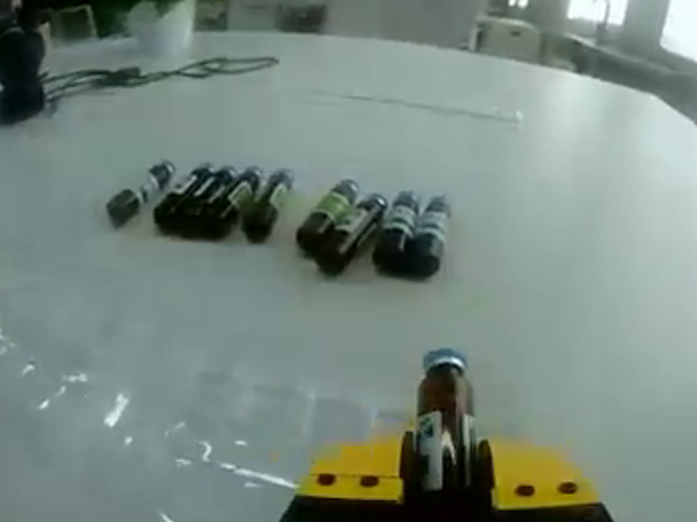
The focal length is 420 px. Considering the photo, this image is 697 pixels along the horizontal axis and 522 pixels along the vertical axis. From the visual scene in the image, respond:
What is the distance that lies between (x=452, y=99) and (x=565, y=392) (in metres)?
0.482

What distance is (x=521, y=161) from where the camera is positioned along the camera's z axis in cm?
37.7

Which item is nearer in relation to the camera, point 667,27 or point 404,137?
point 404,137

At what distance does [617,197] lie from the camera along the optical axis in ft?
1.063

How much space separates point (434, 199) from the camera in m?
0.271

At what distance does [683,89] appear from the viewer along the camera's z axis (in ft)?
3.913

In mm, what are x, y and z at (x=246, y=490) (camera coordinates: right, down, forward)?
(-40, 79, 131)

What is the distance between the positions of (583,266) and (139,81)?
0.687 m

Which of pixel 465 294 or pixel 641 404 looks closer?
pixel 641 404

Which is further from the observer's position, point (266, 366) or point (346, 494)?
point (266, 366)

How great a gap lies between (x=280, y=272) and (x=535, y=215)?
188mm

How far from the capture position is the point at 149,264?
0.764 feet

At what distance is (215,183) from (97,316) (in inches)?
4.81

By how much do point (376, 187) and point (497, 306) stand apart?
0.143 m

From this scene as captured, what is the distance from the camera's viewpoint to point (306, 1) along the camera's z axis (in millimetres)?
3526

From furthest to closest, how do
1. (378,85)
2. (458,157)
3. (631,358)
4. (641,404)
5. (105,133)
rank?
(378,85), (105,133), (458,157), (631,358), (641,404)

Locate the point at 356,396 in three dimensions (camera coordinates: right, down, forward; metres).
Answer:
(0.001, 0.055, 0.167)

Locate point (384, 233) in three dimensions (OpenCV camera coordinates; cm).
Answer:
(2.0, -1.5, 23.9)

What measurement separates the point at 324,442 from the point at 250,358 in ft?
0.174

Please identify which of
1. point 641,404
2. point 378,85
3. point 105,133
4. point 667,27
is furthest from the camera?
point 667,27

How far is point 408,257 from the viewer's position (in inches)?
8.96

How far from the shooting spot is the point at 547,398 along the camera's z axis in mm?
161

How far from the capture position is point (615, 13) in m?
2.098
